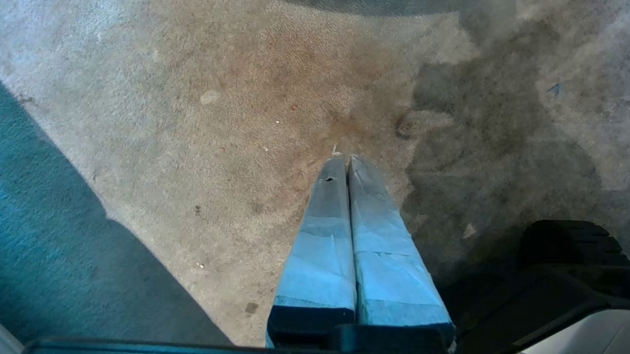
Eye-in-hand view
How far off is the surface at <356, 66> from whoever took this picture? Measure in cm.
46.1
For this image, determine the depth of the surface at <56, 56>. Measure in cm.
46.7
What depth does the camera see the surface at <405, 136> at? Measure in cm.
47.8
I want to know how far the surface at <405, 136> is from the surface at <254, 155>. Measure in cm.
21.9
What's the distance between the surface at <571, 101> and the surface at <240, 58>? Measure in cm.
46.0
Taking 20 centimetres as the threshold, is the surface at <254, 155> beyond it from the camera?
Yep.
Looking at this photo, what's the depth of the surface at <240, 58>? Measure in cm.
46.2
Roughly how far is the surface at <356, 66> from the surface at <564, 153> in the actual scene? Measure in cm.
32.2
